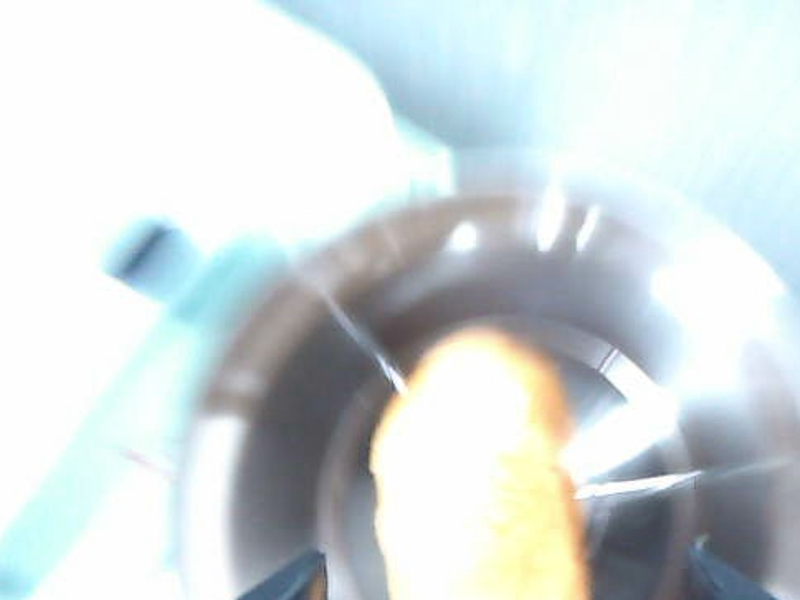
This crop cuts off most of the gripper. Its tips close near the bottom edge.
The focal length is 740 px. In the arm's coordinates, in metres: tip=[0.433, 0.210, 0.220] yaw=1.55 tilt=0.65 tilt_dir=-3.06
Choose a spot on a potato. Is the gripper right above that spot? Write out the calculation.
Potato: at (478, 513)
Where the gripper would land: (521, 583)
Gap right in the image ≈ -0.009 m
Gap up in the image ≈ 0.016 m
Image right, in the arm's axes = (cos(yaw), sin(yaw)) = (cos(1.55), sin(1.55)) = (0.021, 1.000)
Image up, in the arm's axes = (-sin(yaw), cos(yaw)) = (-1.000, 0.021)
Move = gap right × image right + gap up × image up = -0.009 × (0.021, 1.000) + 0.016 × (-1.000, 0.021) = (-0.016, -0.009) m
Goal = tip + move = (0.433, 0.210) + (-0.016, -0.009) = (0.417, 0.201) m
Length of the move = √((-0.016)² + (-0.009)²) = 0.018 m
Lined up (within 0.02 m)? 0.018 < 0.02, so yes
